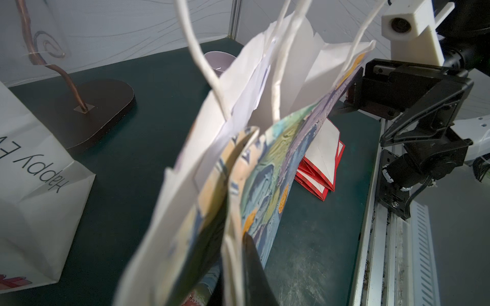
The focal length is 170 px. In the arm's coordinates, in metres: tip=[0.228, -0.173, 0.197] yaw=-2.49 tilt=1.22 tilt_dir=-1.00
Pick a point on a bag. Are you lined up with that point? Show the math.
Bag: pixel (46, 182)
Where the gripper would land, going straight down: (212, 286)
Error right in the picture ≈ -0.217 m
Error up in the picture ≈ 0.086 m
Picture right, in the arm's axes = (cos(yaw), sin(yaw)) = (cos(-2.49), sin(-2.49)) = (-0.795, -0.606)
Picture up, in the arm's axes = (-sin(yaw), cos(yaw)) = (0.606, -0.795)
Move = error right × picture right + error up × picture up = -0.217 × (-0.795, -0.606) + 0.086 × (0.606, -0.795) = (0.225, 0.063) m
Goal = tip + move = (0.228, -0.173) + (0.225, 0.063) = (0.453, -0.110) m
Length of the move = √(0.225² + 0.063²) = 0.234 m
Lined up (within 0.02 m)? 0.234 ≥ 0.02, so no
